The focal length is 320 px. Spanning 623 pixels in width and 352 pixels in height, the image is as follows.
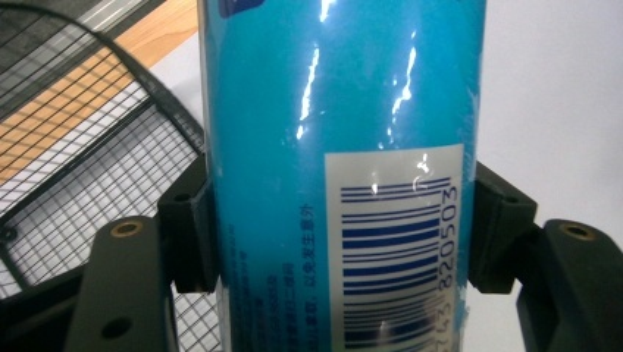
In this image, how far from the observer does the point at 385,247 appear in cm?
6.5

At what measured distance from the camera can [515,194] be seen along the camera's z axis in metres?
0.079

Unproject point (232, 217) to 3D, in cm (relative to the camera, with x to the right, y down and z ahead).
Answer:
(-1.8, 0.9, 7.2)

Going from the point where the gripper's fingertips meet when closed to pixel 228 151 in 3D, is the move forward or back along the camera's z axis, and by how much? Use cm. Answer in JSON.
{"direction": "back", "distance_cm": 3.7}

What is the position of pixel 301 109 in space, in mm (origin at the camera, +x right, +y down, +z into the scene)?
(-2, -13, 61)

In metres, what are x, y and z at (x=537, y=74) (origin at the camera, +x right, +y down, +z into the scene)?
(0.213, -0.097, 0.299)

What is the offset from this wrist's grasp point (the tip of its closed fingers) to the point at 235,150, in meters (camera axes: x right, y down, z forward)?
(-0.021, -0.001, -0.039)

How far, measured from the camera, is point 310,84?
2.37 inches

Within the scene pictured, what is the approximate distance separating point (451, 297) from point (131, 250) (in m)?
0.072

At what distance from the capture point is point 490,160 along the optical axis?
0.950ft

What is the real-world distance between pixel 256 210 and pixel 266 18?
3.8 centimetres

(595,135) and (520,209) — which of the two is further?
(595,135)

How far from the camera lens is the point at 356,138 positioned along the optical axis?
6.2 centimetres

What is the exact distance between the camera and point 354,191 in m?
0.063

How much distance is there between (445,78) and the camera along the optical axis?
2.53 inches

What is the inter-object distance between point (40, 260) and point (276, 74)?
0.327 m

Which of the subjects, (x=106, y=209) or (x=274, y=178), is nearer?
(x=274, y=178)

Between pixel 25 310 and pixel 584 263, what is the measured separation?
0.362ft

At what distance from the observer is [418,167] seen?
2.54 inches

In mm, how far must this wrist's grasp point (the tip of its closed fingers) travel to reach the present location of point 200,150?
208

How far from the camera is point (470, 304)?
0.276 meters

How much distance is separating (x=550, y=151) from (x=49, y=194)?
45.6 centimetres

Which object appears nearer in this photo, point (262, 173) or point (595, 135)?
point (262, 173)

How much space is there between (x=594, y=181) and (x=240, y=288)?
1.142 feet

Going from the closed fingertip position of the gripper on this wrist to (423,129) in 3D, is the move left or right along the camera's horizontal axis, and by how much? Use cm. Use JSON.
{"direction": "right", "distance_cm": 1.8}
